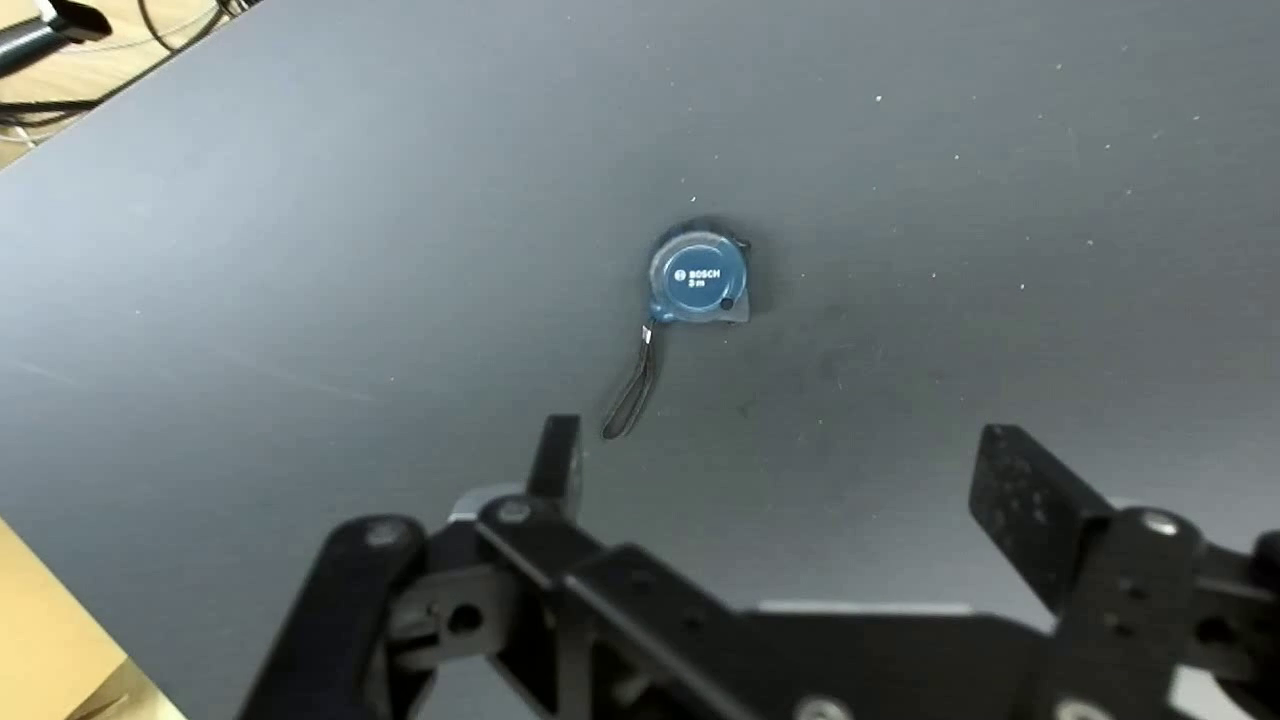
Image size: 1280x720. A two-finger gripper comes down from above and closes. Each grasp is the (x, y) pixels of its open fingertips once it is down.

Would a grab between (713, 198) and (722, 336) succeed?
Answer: Yes

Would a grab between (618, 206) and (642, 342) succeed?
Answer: No

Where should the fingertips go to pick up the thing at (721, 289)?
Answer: [[634, 291], [761, 277]]

